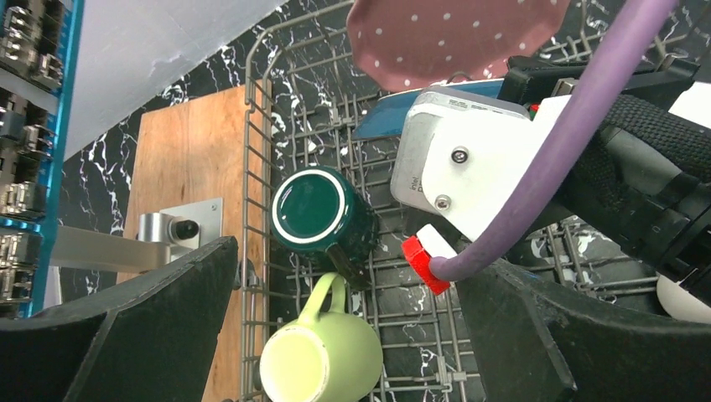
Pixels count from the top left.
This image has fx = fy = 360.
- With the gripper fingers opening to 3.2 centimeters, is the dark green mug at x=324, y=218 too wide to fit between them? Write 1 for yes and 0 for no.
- 1
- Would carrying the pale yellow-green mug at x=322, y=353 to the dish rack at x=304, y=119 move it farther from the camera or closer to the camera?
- Farther
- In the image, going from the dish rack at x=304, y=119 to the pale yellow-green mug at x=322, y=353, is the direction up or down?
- Down
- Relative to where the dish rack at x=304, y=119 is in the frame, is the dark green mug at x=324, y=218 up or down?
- Down
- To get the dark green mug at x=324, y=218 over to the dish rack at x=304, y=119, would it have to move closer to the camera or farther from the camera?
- Farther
